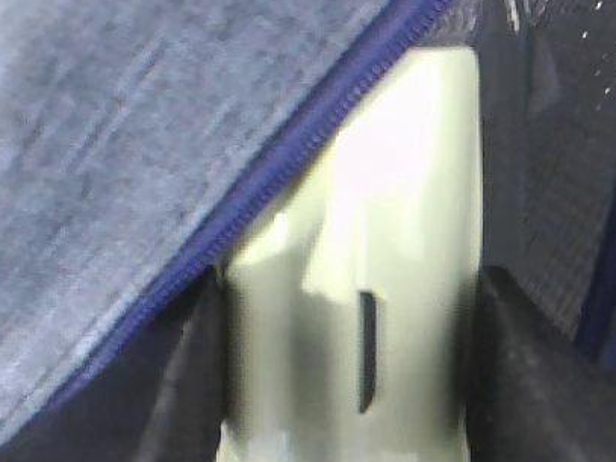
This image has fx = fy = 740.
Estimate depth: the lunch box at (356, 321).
10.0 cm
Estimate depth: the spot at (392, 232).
9.7 cm
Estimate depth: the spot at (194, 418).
9.5 cm
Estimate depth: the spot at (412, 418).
10.4 cm
